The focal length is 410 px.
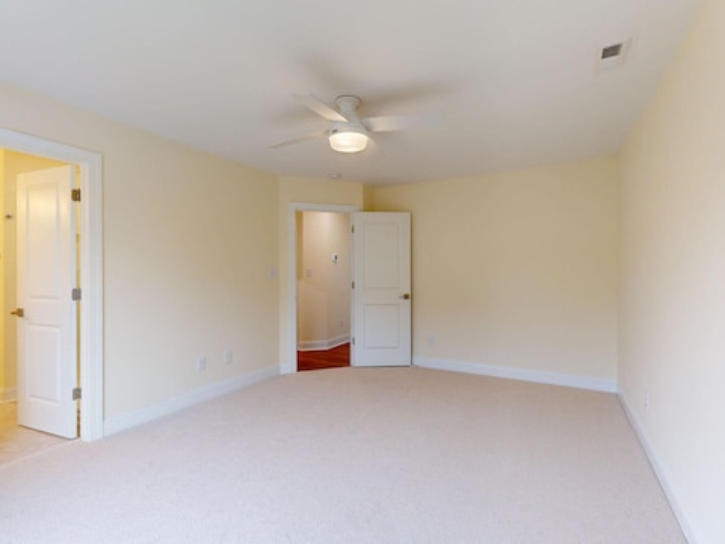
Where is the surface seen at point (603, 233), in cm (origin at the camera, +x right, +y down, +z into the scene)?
(251, -40, 433)

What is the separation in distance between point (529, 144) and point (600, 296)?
71.7 inches

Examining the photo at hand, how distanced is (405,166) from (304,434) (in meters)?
2.91

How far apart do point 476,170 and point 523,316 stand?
69.7 inches

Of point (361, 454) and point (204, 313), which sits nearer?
point (361, 454)

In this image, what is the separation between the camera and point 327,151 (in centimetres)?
393

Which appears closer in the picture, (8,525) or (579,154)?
(8,525)

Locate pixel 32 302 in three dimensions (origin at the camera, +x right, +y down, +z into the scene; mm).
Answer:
(-2655, 249, 3246)

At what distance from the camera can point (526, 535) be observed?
197 centimetres

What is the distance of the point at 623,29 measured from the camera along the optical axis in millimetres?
1990

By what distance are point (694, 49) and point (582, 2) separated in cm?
63

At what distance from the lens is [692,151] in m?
1.96

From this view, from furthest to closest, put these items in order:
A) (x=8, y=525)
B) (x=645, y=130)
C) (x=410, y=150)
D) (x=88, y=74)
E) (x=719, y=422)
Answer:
(x=410, y=150)
(x=645, y=130)
(x=88, y=74)
(x=8, y=525)
(x=719, y=422)

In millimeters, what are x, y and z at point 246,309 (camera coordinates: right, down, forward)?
(-1287, 411, 4531)

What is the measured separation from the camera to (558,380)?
4.56 m

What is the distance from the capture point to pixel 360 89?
260 cm

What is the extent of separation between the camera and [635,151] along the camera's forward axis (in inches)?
130

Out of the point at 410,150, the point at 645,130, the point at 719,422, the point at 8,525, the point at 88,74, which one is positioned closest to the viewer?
the point at 719,422

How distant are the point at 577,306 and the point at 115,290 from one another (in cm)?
446

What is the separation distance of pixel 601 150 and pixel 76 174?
181 inches

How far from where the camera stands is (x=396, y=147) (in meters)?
3.77

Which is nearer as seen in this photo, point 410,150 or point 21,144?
point 21,144

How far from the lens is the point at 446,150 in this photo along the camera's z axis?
3916 millimetres
